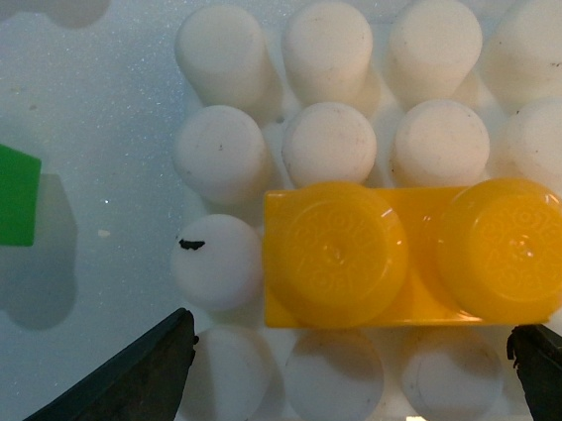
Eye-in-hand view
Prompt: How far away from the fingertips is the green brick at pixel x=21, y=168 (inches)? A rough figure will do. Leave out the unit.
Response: 5

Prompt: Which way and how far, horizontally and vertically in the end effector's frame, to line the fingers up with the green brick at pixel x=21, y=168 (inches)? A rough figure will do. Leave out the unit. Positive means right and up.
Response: [-4, 1]

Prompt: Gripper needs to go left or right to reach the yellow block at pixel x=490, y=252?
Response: right

